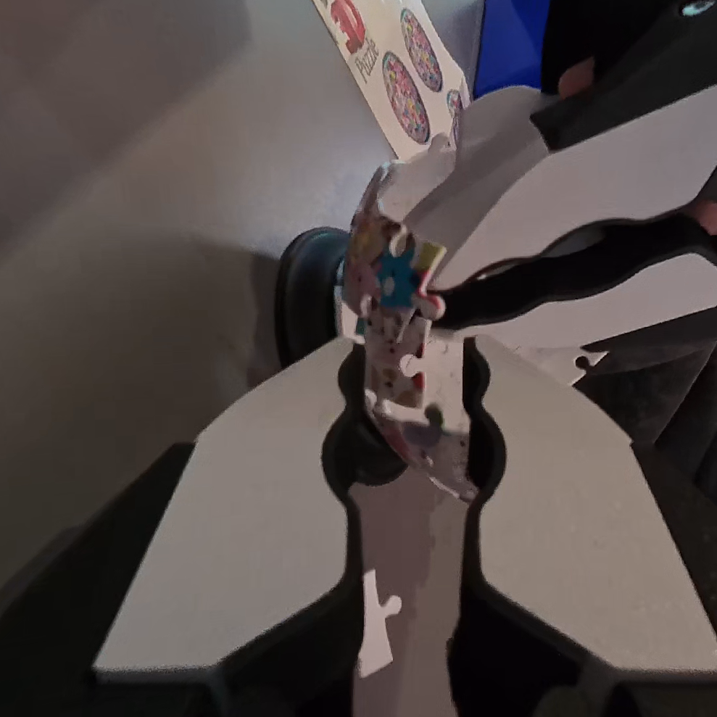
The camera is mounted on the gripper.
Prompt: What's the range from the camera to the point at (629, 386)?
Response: 372 mm

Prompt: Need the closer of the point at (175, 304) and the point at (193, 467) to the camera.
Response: the point at (193, 467)

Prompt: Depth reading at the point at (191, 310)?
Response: 146 mm

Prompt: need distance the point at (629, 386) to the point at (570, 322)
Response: 253 mm

